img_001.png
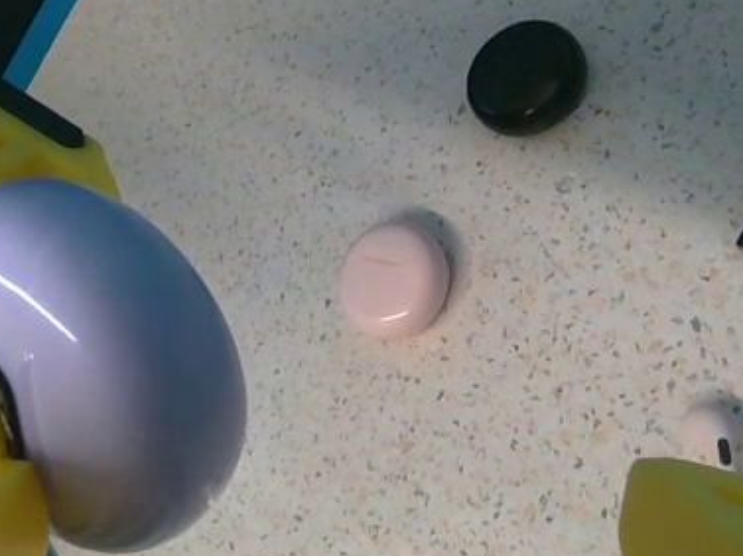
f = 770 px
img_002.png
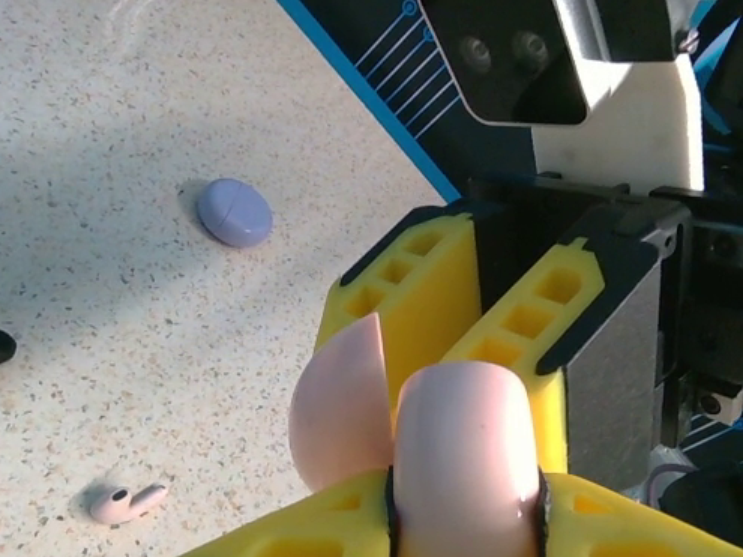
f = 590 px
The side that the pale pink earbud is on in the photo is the left.
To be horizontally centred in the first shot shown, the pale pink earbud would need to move left.
